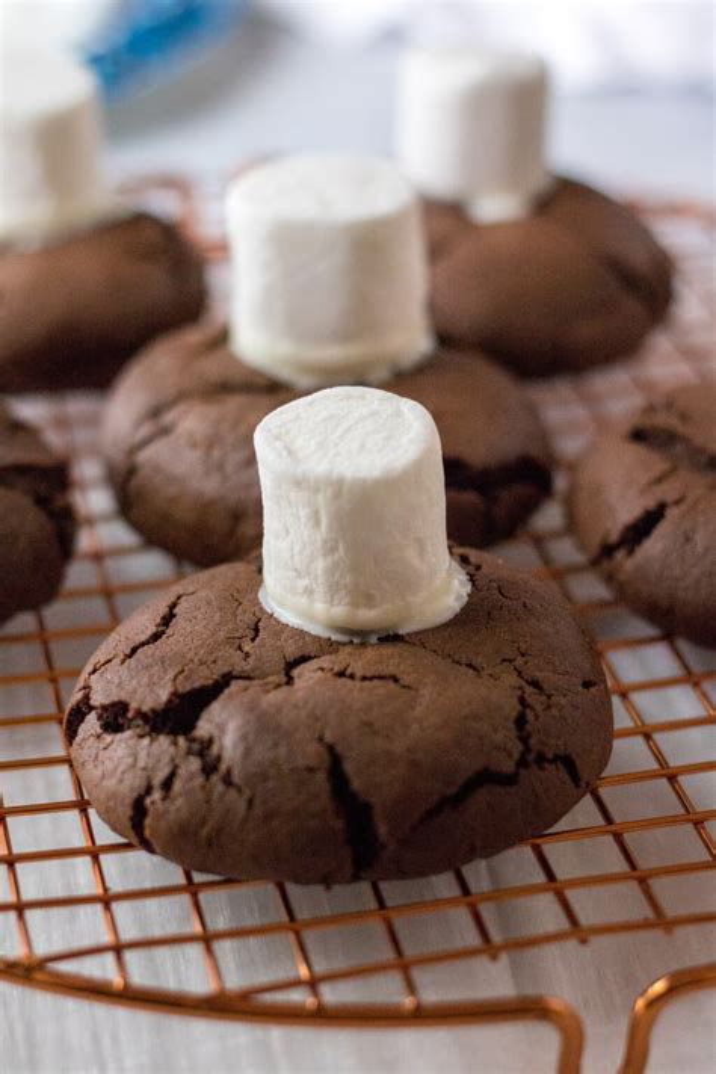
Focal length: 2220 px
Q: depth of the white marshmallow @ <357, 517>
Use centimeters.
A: 30 cm
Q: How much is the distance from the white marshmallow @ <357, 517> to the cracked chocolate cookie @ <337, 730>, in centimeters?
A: 3 cm
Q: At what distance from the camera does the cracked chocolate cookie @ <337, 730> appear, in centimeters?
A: 30 cm
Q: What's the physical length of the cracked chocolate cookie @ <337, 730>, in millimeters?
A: 73 mm
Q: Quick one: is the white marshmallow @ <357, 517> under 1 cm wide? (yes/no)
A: No
